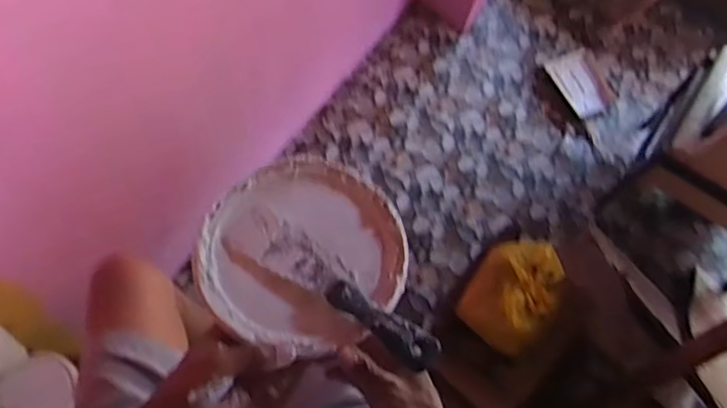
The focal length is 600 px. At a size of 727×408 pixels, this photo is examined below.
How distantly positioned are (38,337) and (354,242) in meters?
1.468

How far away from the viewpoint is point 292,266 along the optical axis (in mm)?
513

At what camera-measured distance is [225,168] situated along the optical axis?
2.473 m

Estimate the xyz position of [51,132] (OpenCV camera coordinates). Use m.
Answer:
(-1.036, -0.239, 1.992)

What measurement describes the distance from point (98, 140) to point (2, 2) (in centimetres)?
52.8

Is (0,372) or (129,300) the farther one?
(0,372)

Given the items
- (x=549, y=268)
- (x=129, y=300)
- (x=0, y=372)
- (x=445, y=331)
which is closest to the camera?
(x=129, y=300)

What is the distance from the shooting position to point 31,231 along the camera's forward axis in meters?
2.062

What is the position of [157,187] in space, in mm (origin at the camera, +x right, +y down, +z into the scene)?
(-786, -65, 2284)

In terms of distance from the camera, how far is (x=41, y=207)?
2.059 metres

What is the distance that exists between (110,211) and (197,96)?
0.529 m

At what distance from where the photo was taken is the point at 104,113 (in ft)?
6.780

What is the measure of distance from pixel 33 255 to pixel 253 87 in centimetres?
100.9

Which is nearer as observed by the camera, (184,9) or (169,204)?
(184,9)

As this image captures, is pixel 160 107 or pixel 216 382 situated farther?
pixel 160 107

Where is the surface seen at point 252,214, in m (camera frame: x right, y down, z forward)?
(-0.099, 0.009, 0.535)

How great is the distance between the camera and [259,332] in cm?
48.6

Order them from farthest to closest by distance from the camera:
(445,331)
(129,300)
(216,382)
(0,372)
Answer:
(445,331)
(0,372)
(129,300)
(216,382)

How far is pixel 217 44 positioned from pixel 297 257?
184.6cm

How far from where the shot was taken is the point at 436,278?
2.786m

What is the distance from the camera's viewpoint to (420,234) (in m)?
2.897

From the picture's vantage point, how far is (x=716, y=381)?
7.853ft

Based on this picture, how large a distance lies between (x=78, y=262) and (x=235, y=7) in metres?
1.082
